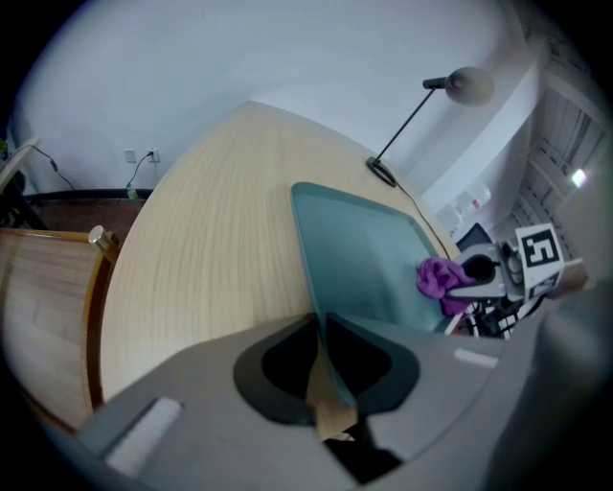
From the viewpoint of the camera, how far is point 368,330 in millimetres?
75

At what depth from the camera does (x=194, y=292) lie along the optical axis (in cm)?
8.2

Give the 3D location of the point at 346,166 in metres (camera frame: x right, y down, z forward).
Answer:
(0.100, -0.210, 0.357)

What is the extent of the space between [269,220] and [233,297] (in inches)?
3.31

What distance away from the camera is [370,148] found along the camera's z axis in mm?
815

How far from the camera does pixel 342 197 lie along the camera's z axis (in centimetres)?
22.9

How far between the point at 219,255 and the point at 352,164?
1.430ft

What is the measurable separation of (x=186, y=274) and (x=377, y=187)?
445mm

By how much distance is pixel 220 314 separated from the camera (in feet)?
0.274

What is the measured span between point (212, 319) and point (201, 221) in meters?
0.086

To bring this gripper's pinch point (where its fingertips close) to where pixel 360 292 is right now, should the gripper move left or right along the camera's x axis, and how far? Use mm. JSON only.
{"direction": "right", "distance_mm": 49}

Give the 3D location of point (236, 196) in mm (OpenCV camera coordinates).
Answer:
(-81, -53, 145)

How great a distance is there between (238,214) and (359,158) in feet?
1.739

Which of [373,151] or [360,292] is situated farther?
[373,151]

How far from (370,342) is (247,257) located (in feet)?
0.349

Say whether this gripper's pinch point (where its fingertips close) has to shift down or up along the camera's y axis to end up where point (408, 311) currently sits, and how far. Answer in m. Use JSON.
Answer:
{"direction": "down", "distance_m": 0.037}

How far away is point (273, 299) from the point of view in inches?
4.14

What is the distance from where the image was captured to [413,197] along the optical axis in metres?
0.555

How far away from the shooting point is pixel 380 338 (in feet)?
0.211

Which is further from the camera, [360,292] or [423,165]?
[423,165]

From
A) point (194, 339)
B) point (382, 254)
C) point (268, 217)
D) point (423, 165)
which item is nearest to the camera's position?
point (194, 339)

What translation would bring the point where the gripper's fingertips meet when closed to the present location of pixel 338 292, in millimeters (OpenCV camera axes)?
(22, -4, 32)

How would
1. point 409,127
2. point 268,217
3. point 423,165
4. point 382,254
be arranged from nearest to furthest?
point 268,217 < point 382,254 < point 409,127 < point 423,165

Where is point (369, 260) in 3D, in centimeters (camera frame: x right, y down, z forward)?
(7.8, 2.2, 17.8)

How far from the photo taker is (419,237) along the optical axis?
11.71 inches

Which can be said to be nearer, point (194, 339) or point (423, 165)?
point (194, 339)

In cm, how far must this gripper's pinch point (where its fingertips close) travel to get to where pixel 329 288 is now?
3.4
